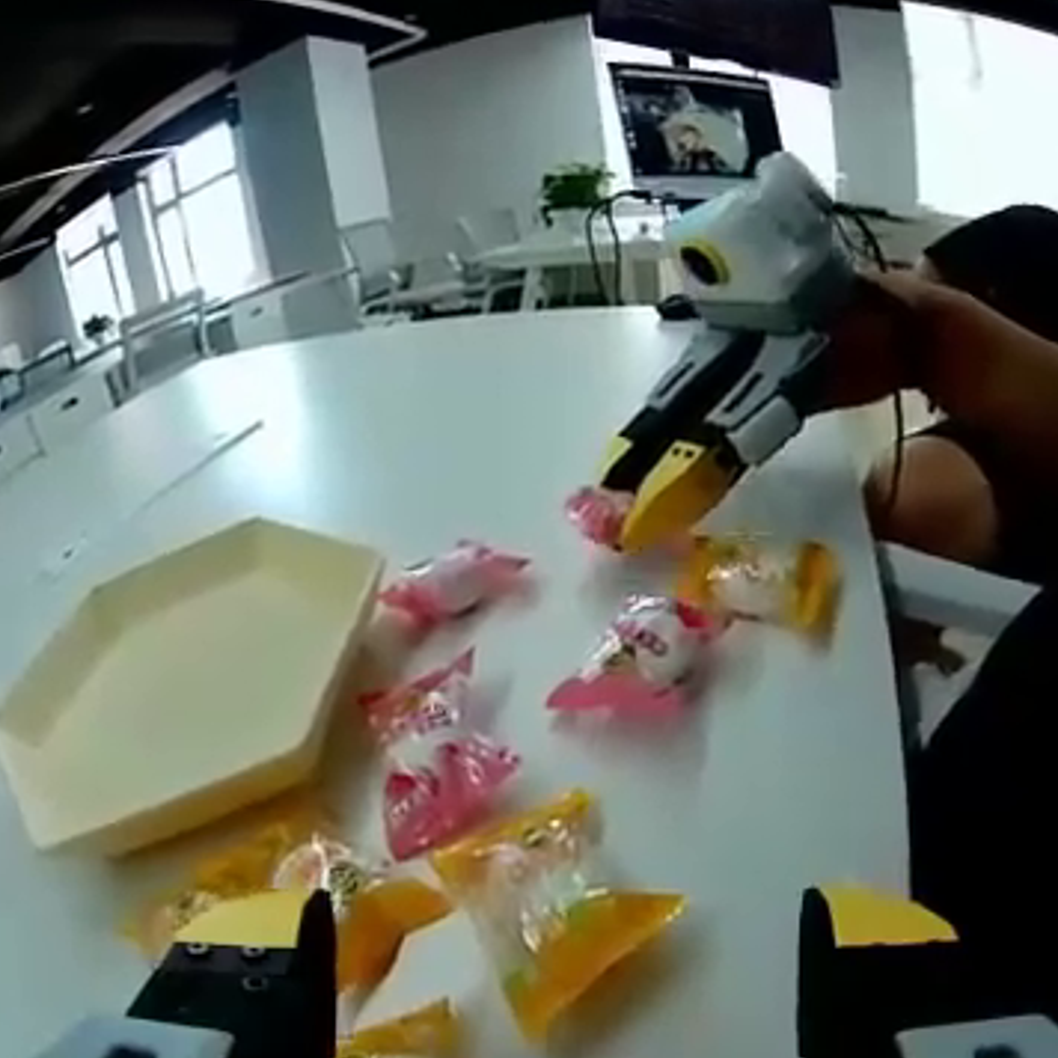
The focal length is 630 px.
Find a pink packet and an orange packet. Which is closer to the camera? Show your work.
Pink packet: pixel (649, 655), depth ≈ 21.5 cm
Orange packet: pixel (747, 578), depth ≈ 24.9 cm
Compare the depths: 21.5 < 24.9
Answer: pink packet
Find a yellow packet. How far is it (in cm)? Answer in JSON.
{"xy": [557, 928], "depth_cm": 13.8}
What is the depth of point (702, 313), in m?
0.297
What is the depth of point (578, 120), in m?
3.414
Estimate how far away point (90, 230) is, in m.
4.042
